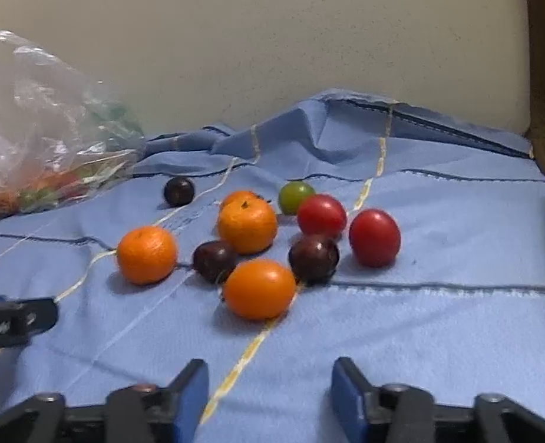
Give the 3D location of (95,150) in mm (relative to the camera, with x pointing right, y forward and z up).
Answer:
(-211, 496, 89)

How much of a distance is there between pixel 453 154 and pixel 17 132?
0.477 m

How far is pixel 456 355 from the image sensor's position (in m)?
0.162

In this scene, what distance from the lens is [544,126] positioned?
0.378 m

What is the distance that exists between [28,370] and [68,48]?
52.1 cm

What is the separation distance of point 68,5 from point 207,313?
0.541m

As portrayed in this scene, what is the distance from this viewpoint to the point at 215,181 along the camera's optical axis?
0.427m

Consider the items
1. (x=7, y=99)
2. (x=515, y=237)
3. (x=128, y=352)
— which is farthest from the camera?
(x=7, y=99)

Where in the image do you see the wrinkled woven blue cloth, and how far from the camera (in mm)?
(455, 346), 168 mm

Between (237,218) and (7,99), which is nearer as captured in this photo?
(237,218)

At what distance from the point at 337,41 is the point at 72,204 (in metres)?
0.341

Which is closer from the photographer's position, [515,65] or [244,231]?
[244,231]

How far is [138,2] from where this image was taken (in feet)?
1.631

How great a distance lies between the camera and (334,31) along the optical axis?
0.439m

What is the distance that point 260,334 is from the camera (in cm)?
20.2

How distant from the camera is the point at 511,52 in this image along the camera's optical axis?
37.6cm

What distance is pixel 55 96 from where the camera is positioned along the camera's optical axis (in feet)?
1.520

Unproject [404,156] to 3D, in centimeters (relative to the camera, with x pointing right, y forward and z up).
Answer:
(11.7, 37.8, 5.9)
